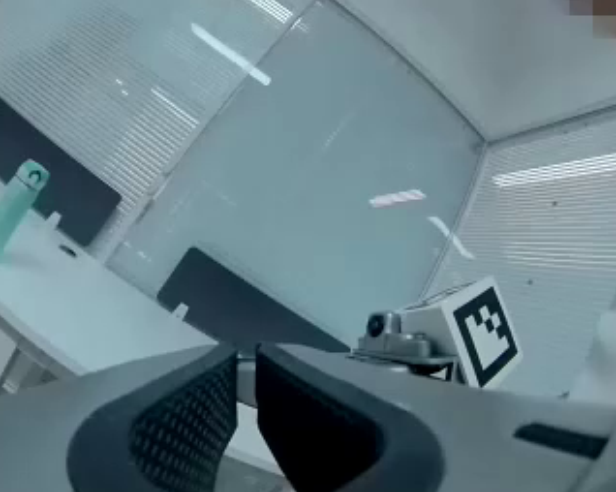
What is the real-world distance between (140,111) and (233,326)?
91.7cm

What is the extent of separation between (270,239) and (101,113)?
84.2 cm

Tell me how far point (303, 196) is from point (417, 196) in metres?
0.61

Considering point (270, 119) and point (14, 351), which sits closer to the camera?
point (14, 351)

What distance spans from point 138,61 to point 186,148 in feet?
1.44

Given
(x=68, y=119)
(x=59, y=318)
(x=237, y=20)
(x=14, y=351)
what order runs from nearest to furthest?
(x=14, y=351) < (x=59, y=318) < (x=68, y=119) < (x=237, y=20)

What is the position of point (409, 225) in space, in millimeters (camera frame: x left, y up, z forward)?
(-492, 91, 1414)

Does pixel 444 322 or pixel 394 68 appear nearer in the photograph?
pixel 444 322

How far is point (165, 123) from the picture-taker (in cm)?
97.0

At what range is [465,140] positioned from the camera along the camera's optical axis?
1563 mm

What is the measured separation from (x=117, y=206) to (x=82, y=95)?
483 mm

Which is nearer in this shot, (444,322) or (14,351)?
(444,322)

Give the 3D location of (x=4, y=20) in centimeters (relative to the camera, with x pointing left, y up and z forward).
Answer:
(130.2, 97.6, 61.8)

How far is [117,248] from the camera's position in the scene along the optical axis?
3.067 feet

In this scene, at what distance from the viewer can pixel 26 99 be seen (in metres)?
0.73

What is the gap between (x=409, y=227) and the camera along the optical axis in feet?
4.64

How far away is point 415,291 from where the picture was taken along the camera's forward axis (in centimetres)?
144.7

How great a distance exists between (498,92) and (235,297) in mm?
2021

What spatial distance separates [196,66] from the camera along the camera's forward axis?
998 mm

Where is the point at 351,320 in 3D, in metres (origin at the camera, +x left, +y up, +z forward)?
(-0.196, -0.332, 1.318)

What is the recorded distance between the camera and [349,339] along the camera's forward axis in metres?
1.32

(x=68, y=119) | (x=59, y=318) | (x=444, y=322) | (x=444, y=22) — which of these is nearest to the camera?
(x=444, y=322)

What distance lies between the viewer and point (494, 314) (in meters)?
0.20
